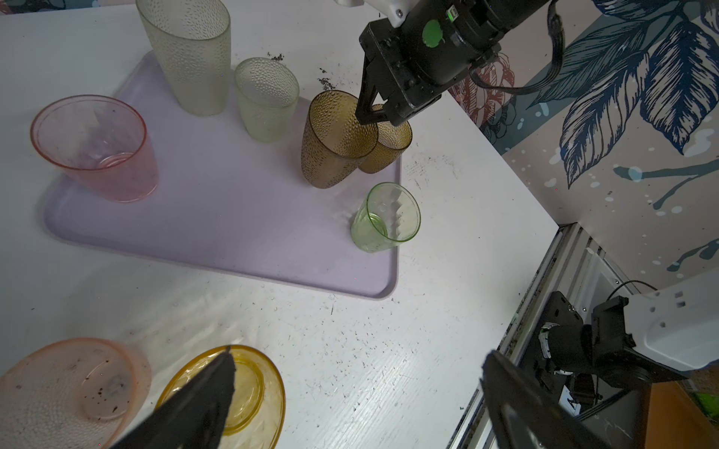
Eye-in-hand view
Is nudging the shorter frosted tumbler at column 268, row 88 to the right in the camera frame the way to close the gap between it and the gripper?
yes
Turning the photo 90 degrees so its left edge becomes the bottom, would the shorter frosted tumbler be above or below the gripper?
below
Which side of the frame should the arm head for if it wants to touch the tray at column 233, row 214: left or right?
left
